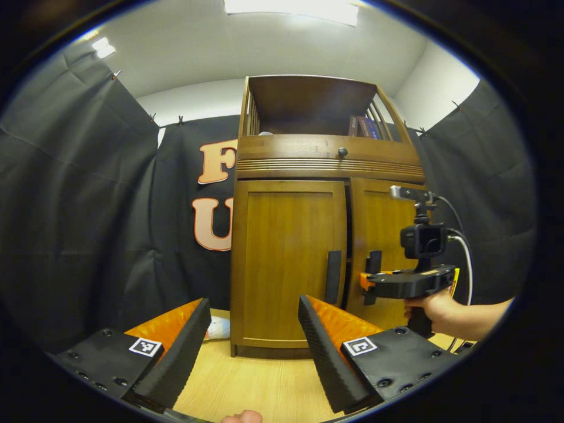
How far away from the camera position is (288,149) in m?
0.486

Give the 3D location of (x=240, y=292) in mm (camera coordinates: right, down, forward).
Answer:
(-97, 230, 418)

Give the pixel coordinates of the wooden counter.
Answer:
(255, 388)

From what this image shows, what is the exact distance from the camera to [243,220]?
44.8cm

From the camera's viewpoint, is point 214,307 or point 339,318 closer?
point 339,318

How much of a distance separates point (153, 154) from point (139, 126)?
252mm

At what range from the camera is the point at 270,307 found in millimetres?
413

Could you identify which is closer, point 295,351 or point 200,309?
point 200,309

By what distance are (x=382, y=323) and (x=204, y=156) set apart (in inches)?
47.86

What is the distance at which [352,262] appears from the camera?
1.399 ft

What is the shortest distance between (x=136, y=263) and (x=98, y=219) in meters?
0.348

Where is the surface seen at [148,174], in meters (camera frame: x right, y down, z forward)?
(-0.801, -0.269, 0.917)

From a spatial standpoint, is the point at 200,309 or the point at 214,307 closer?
the point at 200,309

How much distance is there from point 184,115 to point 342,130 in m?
1.120

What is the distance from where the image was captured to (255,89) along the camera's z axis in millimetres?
666

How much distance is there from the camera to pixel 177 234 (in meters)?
0.967

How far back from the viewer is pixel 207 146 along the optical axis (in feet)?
3.362

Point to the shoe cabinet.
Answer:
[291,258]

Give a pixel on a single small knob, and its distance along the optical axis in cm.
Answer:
(342, 152), 45.8 cm

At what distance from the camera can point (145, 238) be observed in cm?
82.3
